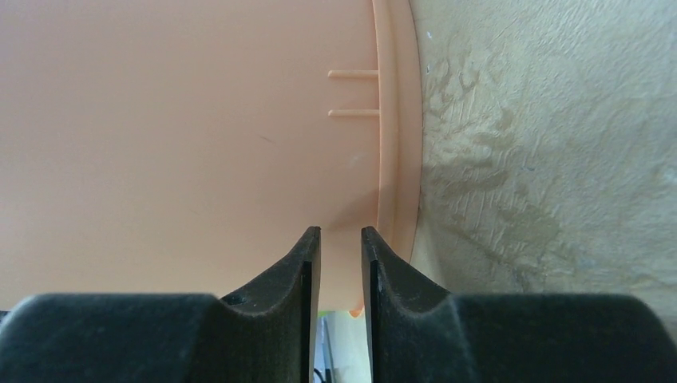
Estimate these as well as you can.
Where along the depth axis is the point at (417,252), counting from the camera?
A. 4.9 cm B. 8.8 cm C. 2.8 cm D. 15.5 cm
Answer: D. 15.5 cm
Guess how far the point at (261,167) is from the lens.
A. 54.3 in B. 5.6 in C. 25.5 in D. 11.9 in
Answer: B. 5.6 in
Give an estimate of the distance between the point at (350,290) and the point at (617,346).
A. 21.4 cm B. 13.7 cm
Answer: B. 13.7 cm
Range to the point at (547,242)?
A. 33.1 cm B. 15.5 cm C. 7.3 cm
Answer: C. 7.3 cm
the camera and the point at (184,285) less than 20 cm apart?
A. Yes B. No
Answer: A. Yes
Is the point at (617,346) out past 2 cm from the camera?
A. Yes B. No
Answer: A. Yes
